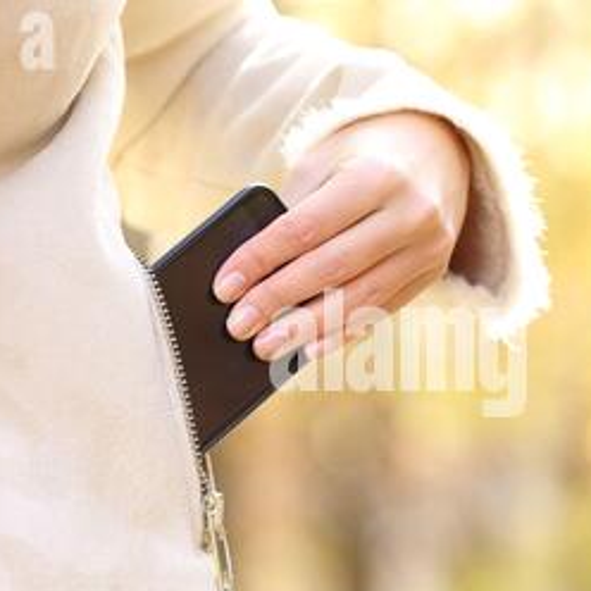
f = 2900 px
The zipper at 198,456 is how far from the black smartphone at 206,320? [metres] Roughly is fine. Approximately 0.06m
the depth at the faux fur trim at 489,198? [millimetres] Approximately 1153mm
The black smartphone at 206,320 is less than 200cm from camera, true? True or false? True
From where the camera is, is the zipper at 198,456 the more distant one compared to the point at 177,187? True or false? False
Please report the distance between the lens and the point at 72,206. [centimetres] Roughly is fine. Approximately 104cm
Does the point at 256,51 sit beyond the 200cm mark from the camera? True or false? False
